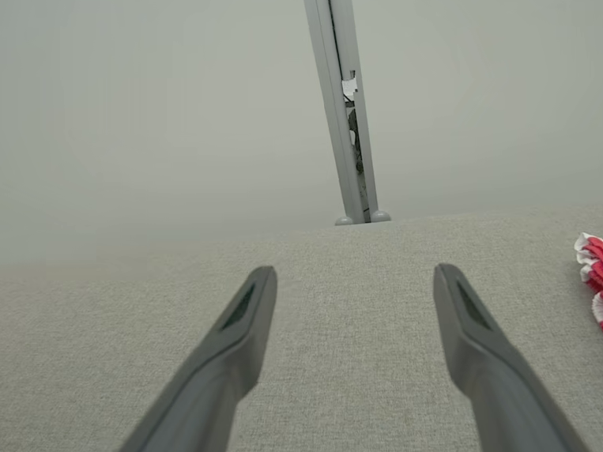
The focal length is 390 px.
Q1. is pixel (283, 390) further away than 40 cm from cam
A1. no

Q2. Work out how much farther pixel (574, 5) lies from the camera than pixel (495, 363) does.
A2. Around 46.3 cm deeper.

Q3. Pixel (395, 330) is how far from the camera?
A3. 27.8 cm, roughly.

